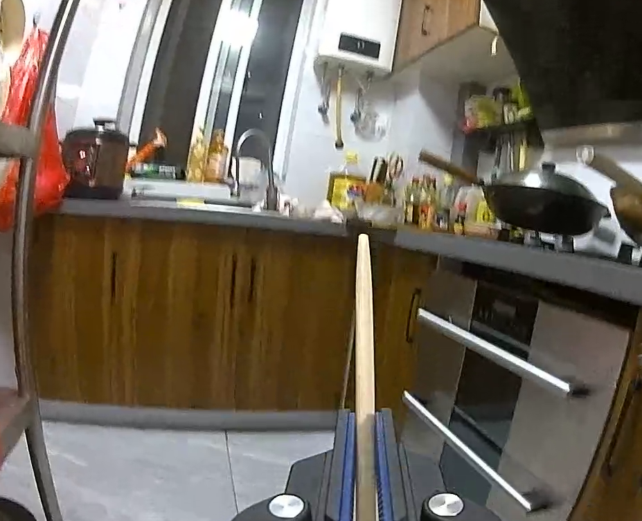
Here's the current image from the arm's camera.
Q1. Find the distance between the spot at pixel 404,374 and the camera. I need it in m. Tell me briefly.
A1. Its depth is about 1.09 metres.

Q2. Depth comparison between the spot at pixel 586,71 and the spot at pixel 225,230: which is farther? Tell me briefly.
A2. The spot at pixel 225,230, I'd say.

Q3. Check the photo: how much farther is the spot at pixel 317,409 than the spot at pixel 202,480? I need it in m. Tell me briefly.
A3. Roughly 0.37 metres.

